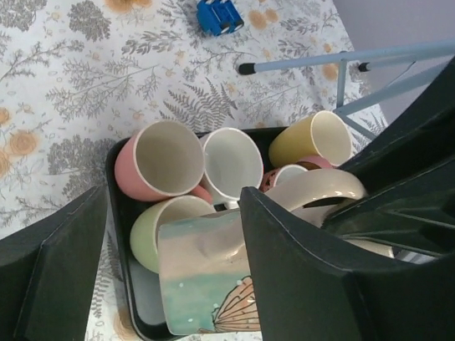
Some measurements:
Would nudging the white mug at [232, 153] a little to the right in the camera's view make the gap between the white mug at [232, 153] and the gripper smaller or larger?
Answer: Larger.
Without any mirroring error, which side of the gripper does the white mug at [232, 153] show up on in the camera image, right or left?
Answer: Right.
